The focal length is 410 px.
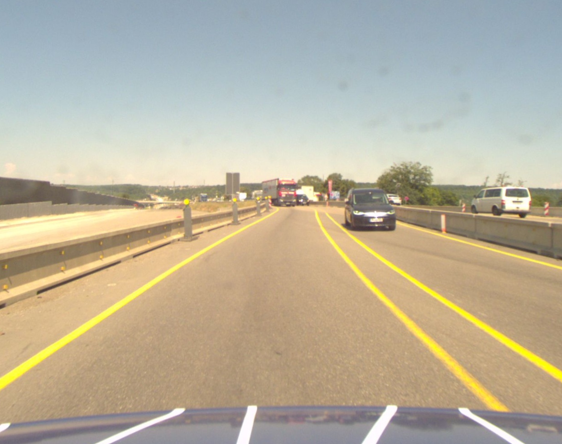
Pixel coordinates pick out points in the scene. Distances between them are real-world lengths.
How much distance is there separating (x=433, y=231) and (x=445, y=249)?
465 centimetres

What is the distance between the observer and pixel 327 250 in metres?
12.3

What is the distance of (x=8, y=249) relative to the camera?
15.6 meters

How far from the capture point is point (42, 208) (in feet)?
180

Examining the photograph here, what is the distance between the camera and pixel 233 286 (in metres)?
7.69

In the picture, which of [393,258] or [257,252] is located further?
[257,252]

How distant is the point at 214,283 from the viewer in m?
7.92

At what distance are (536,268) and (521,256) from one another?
1.58 metres

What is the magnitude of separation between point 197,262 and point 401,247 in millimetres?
6247

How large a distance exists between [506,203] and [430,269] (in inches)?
802

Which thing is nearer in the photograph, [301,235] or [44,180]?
[301,235]

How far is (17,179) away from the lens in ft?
151

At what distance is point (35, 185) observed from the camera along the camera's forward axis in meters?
52.5

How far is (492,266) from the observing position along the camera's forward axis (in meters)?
9.47

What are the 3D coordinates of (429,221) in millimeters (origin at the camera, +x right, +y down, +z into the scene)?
(6375, -69, 18359)

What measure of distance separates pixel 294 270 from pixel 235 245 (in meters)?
5.25

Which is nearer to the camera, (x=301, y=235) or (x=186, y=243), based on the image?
(x=186, y=243)

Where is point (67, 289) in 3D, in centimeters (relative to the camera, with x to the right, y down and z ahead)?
(-399, 126, 749)

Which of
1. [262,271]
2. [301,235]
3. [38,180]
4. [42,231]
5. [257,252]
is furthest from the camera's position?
[38,180]

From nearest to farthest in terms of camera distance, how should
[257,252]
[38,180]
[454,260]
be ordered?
[454,260] → [257,252] → [38,180]

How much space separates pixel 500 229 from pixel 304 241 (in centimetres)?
602

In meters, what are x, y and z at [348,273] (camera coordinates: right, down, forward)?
(1.39, 1.06, 8.84)

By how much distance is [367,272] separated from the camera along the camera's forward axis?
881cm
